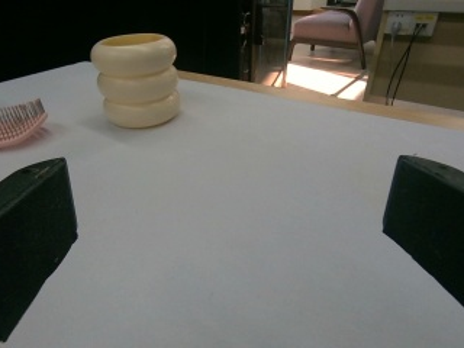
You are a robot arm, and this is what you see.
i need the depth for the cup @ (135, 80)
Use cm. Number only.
36.8
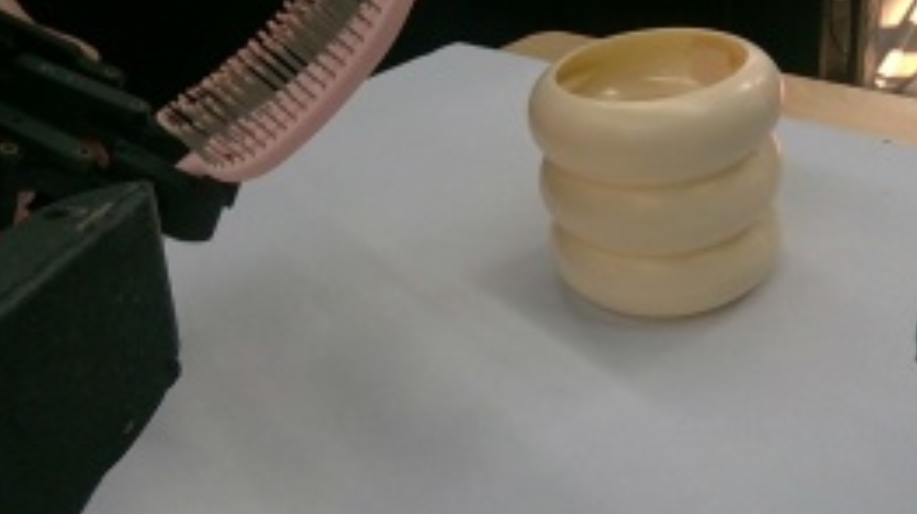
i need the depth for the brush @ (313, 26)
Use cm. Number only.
24.7
